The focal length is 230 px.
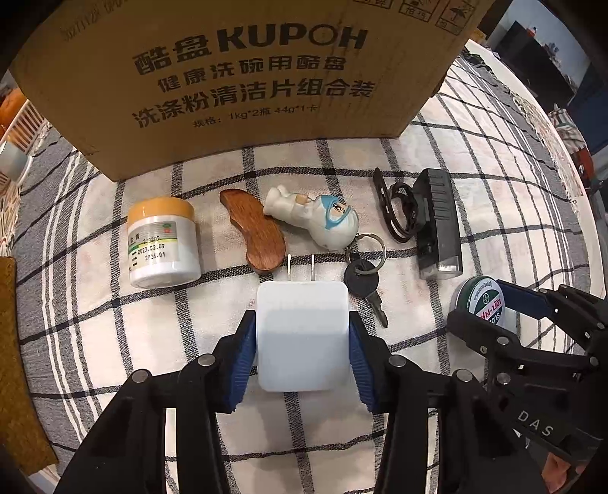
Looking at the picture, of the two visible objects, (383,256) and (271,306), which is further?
(383,256)

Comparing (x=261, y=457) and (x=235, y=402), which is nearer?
(x=235, y=402)

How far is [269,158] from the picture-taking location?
146 mm

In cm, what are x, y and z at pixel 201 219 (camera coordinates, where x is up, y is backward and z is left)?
(2.4, -13.3, 6.2)

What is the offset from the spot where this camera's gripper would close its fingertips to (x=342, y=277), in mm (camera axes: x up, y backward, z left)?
(24, -2, -24)

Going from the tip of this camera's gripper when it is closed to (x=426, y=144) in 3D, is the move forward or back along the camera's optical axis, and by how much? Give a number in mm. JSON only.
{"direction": "forward", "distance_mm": 32}

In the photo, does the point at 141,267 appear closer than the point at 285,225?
Yes

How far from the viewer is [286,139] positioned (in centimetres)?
14.5

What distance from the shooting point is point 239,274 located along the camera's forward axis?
0.421 feet

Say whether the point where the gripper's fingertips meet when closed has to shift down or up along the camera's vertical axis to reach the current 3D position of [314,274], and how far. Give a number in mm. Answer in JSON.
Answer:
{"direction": "up", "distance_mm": 26}

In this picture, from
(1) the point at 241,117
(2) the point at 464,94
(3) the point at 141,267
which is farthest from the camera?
(2) the point at 464,94

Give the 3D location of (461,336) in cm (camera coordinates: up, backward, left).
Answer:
(-4.8, -11.3, -9.8)

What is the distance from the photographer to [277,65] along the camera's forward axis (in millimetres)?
81

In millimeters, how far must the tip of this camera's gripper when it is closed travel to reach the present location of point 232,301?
40

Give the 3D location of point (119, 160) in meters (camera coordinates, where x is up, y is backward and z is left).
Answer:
(0.065, -0.109, 0.120)

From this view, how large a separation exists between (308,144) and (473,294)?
0.150 meters

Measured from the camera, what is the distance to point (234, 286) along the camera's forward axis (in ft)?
0.416

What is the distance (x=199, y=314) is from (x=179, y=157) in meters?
0.104

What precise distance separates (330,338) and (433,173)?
0.390 ft

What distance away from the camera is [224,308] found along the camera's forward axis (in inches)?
4.87

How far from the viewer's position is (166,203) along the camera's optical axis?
0.097 m

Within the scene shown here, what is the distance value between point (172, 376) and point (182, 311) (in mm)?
57

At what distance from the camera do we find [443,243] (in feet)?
0.378

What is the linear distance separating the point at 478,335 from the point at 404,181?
115mm

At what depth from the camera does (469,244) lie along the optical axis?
0.480 feet

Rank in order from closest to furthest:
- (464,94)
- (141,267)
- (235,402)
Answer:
(235,402) < (141,267) < (464,94)

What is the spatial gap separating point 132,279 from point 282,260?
7.8 centimetres
